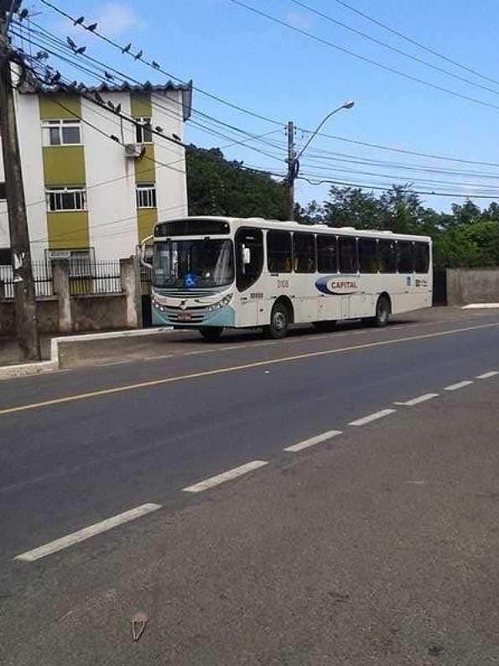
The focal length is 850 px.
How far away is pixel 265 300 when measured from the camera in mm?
22254

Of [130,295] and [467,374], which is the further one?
[130,295]

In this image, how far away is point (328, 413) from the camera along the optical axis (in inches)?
384

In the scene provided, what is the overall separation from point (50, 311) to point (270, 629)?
24602 mm

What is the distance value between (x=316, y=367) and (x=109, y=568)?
10020mm

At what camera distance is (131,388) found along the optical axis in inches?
489

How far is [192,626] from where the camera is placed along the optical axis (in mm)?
3995

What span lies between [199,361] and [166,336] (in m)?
8.68

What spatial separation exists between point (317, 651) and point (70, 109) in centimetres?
3631

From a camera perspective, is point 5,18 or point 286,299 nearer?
point 5,18

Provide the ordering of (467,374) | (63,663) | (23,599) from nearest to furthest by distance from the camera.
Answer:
(63,663) → (23,599) → (467,374)

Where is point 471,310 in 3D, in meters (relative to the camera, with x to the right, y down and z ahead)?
(10.92, -1.09, 41.43)

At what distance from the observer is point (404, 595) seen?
433cm

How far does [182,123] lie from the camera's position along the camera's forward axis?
38722 millimetres

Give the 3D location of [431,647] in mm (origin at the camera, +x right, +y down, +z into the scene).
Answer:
(807, 1396, 3729)

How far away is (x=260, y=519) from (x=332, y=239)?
1991cm

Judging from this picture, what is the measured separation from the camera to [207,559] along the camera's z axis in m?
4.91

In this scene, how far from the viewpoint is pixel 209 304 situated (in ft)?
69.6

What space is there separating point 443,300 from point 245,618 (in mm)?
44636

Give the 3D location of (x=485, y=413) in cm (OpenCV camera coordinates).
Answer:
(269, 92, 961)

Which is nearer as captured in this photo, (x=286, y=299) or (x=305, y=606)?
(x=305, y=606)

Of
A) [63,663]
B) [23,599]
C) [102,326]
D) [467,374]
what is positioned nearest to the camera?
[63,663]

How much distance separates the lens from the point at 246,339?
2316 cm
